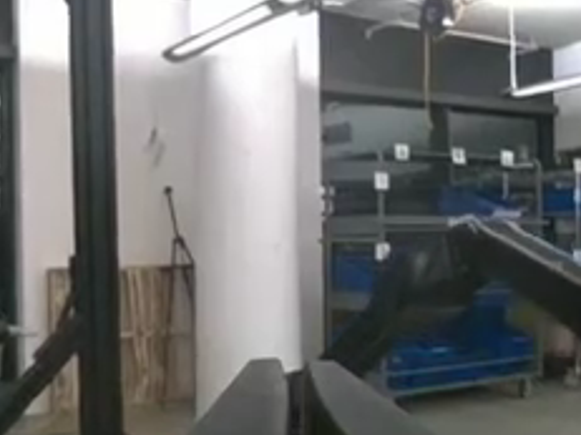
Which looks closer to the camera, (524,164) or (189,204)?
(189,204)

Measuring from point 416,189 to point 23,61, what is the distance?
2583 millimetres

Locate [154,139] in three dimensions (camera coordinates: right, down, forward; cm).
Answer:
(-79.4, -45.1, 473.2)

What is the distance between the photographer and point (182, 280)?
491.9cm

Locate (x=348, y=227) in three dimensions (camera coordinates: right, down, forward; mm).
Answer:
(361, 68, 5244)

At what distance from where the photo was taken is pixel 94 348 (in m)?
0.781

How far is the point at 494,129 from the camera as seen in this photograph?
5.666 metres

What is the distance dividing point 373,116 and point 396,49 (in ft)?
1.642

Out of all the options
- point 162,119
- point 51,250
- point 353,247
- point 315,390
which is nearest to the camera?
point 315,390

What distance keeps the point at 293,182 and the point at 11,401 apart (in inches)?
146.95

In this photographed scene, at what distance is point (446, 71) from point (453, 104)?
0.738 ft

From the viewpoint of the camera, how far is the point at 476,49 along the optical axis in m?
5.691

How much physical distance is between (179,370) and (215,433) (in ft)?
16.103

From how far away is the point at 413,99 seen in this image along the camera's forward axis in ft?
18.043

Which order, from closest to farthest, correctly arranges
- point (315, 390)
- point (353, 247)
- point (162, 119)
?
point (315, 390), point (162, 119), point (353, 247)

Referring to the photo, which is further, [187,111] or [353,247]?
[353,247]

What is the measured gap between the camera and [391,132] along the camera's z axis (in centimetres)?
540.6

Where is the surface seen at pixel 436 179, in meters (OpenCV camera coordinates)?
(0.955, -0.245, 5.480)

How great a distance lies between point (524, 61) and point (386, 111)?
1.140 metres

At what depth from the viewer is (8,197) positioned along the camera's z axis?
4394mm

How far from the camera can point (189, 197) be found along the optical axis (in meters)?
4.766

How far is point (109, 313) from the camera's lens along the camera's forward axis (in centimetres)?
79.7

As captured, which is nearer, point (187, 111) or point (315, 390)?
point (315, 390)
